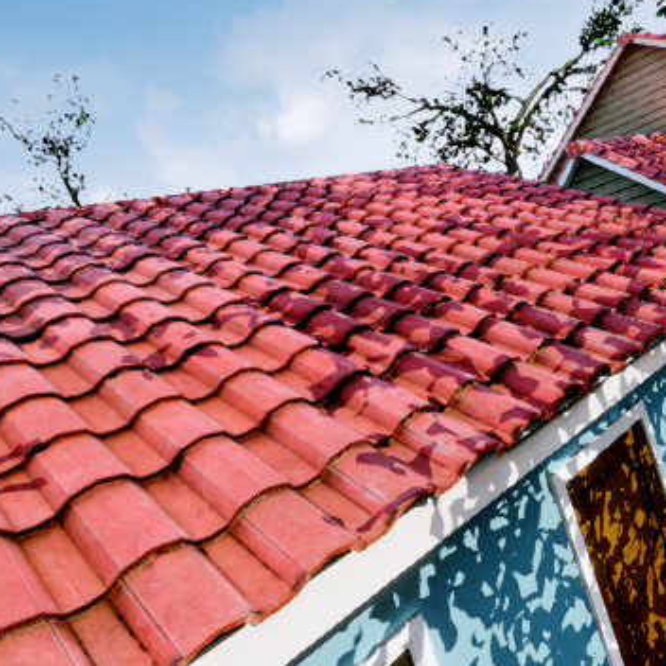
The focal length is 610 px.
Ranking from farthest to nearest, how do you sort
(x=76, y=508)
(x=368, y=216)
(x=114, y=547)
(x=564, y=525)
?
1. (x=368, y=216)
2. (x=564, y=525)
3. (x=76, y=508)
4. (x=114, y=547)

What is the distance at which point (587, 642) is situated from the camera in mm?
4717

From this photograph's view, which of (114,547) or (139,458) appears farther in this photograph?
(139,458)

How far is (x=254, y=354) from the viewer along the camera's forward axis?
176 inches

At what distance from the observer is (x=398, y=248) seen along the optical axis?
22.0 ft

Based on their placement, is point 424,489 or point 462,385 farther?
point 462,385

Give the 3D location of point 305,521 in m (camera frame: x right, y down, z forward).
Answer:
(-0.11, 0.84, 2.85)

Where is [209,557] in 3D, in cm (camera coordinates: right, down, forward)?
(-52, 96, 280)

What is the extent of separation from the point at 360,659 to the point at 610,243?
232 inches

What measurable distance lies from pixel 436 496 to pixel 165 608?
4.52ft

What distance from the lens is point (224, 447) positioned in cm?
335

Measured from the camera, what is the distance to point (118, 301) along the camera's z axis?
16.4 ft

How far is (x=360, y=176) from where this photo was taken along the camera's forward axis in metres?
10.5

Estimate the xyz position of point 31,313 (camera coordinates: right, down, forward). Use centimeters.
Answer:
(-227, -18, 482)

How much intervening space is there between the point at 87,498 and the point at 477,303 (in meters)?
3.60

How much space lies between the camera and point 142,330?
4.65m

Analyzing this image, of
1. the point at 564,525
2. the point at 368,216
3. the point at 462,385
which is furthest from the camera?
the point at 368,216

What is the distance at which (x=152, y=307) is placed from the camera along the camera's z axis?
4892mm

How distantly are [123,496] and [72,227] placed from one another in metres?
4.82

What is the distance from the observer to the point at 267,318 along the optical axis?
477 centimetres

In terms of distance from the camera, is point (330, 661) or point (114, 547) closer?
point (114, 547)

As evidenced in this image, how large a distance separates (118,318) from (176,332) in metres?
0.67

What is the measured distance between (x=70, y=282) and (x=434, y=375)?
342 cm
